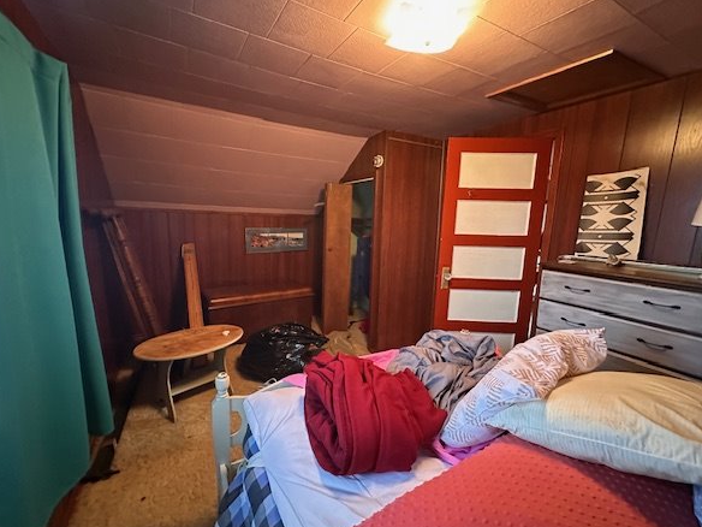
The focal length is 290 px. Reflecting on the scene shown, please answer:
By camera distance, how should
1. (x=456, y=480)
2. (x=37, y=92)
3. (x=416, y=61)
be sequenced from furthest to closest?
(x=416, y=61) → (x=37, y=92) → (x=456, y=480)

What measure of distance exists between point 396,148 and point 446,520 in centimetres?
275

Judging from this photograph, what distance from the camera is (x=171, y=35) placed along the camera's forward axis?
139 centimetres

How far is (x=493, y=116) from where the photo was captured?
8.24ft

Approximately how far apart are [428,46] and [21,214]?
65.9 inches

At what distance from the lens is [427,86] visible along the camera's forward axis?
193 centimetres

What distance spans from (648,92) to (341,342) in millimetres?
3051

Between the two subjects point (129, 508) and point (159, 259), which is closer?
point (129, 508)

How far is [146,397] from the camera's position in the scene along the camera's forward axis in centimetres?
204

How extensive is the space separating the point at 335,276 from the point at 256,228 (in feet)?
3.62

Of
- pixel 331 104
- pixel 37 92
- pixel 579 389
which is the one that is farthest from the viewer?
pixel 331 104

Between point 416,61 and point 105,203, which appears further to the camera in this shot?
point 105,203

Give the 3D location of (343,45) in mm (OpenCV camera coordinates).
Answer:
(-46, -1120, 1476)

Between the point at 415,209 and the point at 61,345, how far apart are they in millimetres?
2710

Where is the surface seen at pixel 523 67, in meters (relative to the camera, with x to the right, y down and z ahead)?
(1.00, -1.14, 1.74)

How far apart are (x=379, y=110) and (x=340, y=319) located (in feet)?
7.24

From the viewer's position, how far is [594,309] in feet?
5.97

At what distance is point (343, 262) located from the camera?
10.8 ft

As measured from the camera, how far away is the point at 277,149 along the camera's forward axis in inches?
106

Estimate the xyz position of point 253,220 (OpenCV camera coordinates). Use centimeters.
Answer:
(-116, -50, 331)

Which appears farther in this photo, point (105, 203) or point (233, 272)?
point (233, 272)

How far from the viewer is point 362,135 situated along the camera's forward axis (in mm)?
2860

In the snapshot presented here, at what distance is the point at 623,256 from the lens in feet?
6.66
